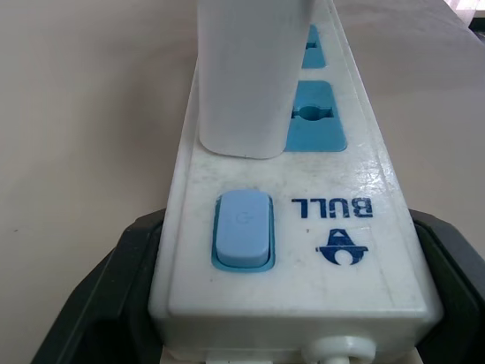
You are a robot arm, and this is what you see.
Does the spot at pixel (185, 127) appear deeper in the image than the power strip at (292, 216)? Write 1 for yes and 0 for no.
1
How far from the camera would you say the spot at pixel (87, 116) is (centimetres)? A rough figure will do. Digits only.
15
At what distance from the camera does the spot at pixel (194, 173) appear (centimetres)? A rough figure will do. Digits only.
9
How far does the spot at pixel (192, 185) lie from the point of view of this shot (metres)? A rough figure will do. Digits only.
0.08
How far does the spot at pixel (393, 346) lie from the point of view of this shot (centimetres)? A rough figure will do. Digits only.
7
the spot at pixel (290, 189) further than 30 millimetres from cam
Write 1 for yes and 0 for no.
1
